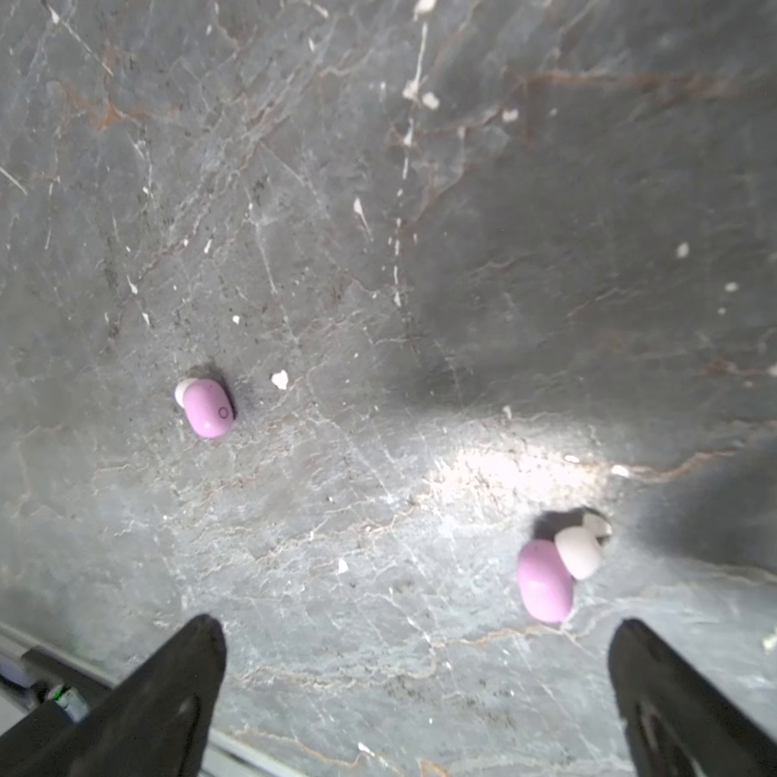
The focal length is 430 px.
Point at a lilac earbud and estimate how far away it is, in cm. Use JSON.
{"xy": [201, 397], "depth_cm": 16.5}
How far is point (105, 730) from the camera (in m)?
0.065
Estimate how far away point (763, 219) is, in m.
0.086
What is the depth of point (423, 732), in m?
0.175
